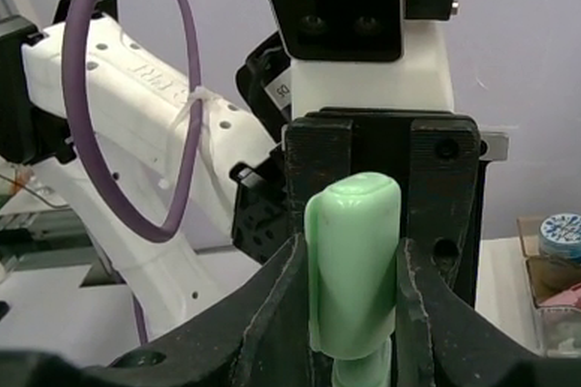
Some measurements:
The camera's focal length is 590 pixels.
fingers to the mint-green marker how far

2.6 centimetres

